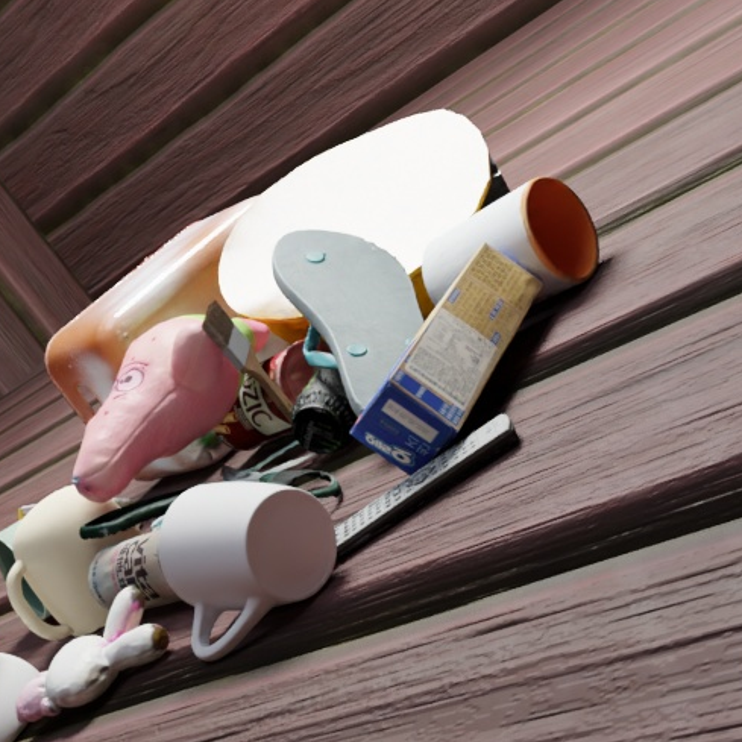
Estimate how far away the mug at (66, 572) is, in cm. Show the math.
Edges: (83, 494), (34, 634)
True span ≈ 11.7 cm
Span in pixels = √((83 − 34)² + (634 − 494)²) = 148 px
Focal length ≈ 1390 px
Depth = focal length × true span ÷ span in pixels = 1390 × 11.7 ÷ 148 = 109.9 cm
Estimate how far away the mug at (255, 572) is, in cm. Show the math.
Edges: (157, 557), (336, 557)
True span ≈ 10.9 cm
Span in pixels = 336 − 157 = 179 px
Depth = focal length × true span ÷ span in pixels = 1390 × 10.9 ÷ 179 = 84.6 cm
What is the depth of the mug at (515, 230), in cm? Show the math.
Edges: (425, 289), (591, 217)
True span ≈ 13.6 cm
Span in pixels = √((591 − 425)² + (289 − 217)²) = 181 px
Depth = focal length × true span ÷ span in pixels = 1390 × 13.6 ÷ 181 = 104.4 cm
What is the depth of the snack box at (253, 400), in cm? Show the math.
Edges: (297, 343), (239, 450)
True span ≈ 10.4 cm
Span in pixels = √((297 − 239)² + (450 − 343)²) = 122 px
Depth = focal length × true span ÷ span in pixels = 1390 × 10.4 ÷ 122 = 118.5 cm
